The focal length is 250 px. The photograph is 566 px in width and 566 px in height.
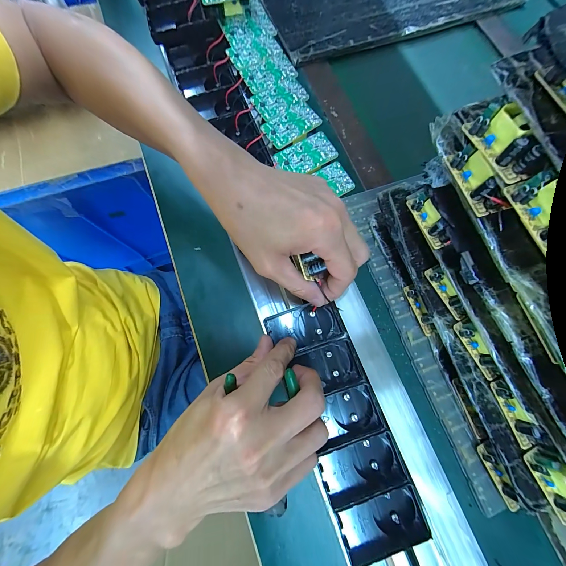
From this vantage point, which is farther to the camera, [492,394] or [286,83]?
[286,83]

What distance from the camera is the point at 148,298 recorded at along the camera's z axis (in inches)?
16.65

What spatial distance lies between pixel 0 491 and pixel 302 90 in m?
0.496

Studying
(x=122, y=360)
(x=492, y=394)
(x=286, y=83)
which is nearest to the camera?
(x=492, y=394)

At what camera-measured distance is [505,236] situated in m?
0.210

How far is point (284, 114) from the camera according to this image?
0.937 feet

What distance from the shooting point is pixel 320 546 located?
260 mm

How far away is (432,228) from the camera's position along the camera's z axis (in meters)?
0.260

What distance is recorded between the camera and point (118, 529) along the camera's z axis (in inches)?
6.88

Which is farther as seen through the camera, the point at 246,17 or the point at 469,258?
the point at 246,17

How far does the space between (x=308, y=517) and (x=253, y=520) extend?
5.8 cm

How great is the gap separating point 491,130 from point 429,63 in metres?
0.403

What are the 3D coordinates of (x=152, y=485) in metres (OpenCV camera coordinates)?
(-0.091, 0.141, 0.171)

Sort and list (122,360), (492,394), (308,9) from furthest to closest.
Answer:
(308,9) > (122,360) > (492,394)

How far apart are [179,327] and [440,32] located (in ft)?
2.301

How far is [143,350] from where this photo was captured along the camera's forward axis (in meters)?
0.373

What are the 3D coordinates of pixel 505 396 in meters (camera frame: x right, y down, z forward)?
(0.222, 0.113, 0.246)

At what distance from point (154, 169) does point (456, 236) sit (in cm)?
41.1

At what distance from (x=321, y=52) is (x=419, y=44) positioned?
0.188 metres

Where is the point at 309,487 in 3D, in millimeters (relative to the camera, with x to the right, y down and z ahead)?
(29, 223, 270)

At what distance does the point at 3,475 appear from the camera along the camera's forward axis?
8.63 inches

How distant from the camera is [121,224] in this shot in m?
0.529

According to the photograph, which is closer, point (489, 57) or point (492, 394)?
point (492, 394)
